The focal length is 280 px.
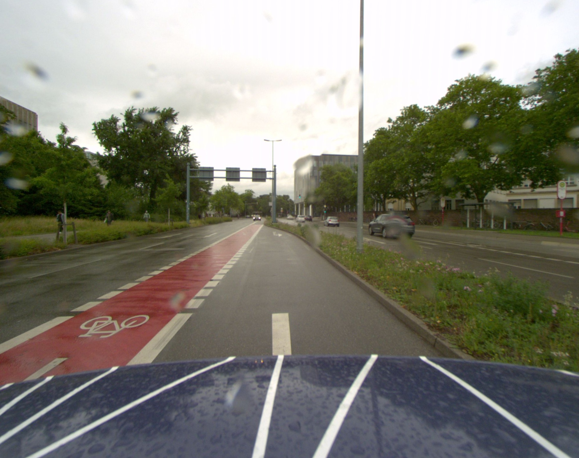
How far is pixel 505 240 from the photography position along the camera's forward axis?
18563 millimetres

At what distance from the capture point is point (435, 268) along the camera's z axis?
7022mm

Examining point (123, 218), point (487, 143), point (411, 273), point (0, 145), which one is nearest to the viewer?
point (411, 273)

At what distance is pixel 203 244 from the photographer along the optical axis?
1588 cm

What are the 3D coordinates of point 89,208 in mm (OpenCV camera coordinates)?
(-23170, -2394, 31168)

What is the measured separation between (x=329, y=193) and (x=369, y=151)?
27.1 m

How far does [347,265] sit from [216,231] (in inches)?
804

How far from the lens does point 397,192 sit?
4826cm

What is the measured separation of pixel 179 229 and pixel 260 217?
3987cm

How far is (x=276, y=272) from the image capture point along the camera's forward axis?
7.92 m

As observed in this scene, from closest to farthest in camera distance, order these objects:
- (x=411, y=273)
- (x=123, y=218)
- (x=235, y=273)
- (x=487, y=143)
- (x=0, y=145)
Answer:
(x=411, y=273)
(x=235, y=273)
(x=0, y=145)
(x=487, y=143)
(x=123, y=218)

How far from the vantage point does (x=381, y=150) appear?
40946 millimetres

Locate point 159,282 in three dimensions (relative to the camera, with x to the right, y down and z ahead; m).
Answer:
(-3.41, 1.37, 7.18)

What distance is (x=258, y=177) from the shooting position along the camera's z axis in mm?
34830

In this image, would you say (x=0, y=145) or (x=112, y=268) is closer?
(x=112, y=268)

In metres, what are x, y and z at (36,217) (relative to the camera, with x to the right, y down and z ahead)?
(-25.53, -1.13, 27.03)

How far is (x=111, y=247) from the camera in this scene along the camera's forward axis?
15.7 metres

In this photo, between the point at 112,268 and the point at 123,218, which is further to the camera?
the point at 123,218

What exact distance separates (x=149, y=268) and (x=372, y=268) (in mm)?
6956

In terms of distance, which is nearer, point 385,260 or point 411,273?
point 411,273

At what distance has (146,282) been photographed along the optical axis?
7.11m

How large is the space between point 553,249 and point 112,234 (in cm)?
2493

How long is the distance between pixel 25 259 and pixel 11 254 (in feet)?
1.52
